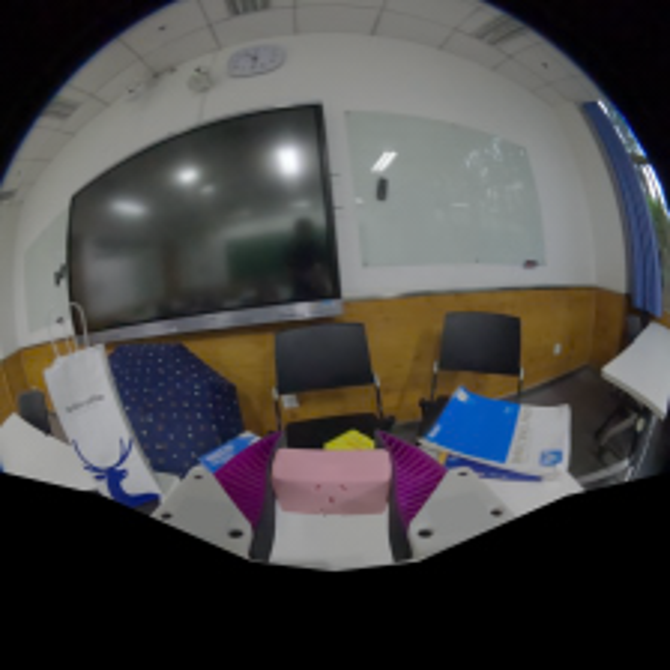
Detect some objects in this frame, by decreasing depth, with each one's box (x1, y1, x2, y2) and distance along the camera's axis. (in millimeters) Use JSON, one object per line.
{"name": "glass whiteboard", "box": [347, 111, 544, 266], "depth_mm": 1263}
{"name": "black chair", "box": [272, 323, 395, 449], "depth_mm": 1172}
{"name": "black chair", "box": [419, 311, 523, 437], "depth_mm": 1153}
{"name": "large black display screen", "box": [69, 105, 341, 332], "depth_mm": 1087}
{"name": "yellow object", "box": [326, 431, 374, 452], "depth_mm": 449}
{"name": "blue and white book", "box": [422, 386, 571, 479], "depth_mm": 400}
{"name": "blue and white book", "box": [197, 431, 260, 473], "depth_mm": 352}

